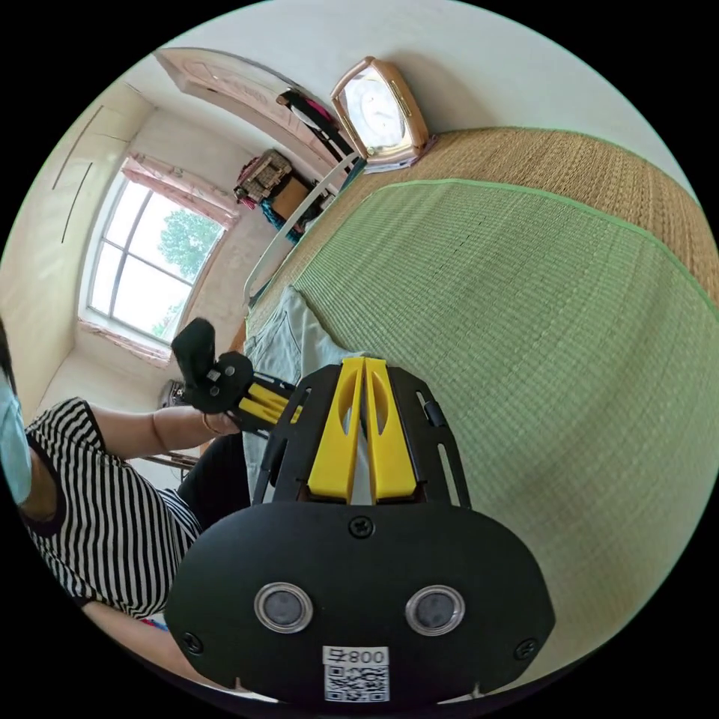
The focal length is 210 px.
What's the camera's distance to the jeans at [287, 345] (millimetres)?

roughly 452 mm

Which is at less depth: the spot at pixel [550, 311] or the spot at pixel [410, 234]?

the spot at pixel [550, 311]

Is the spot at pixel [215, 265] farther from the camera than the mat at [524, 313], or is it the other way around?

the spot at pixel [215, 265]

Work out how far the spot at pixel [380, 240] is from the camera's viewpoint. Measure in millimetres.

roughly 403 mm

